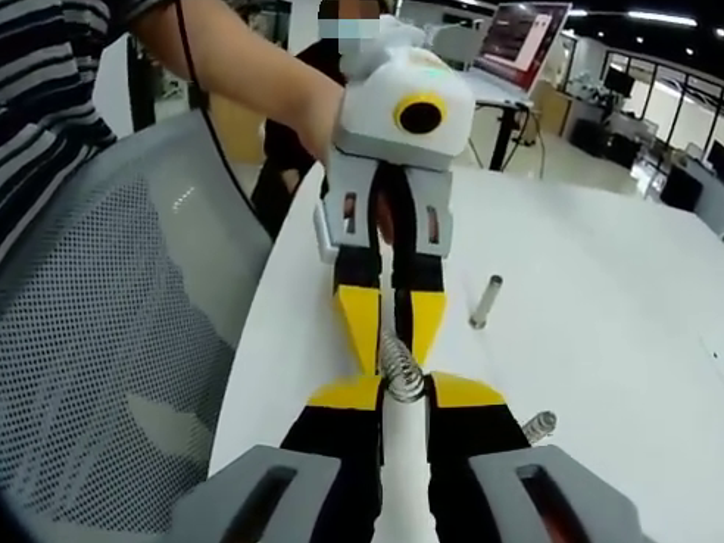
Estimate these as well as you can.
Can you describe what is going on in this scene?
Two grippers with black and yellow fingers face each other over a white table, with a coiled metal spring between their tips. Two other small metal parts lie on the table to the right. A person in a striped top is at the left, and an office with desks and screens is in the background.
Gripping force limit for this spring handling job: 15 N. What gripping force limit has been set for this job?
The gripping force limit is 15 N.
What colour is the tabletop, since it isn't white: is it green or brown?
White
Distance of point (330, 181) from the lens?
6.7 inches
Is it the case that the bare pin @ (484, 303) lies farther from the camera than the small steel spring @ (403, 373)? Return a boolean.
True
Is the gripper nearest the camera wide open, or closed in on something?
It is nearly closed, with its tips at the sides of the spring.
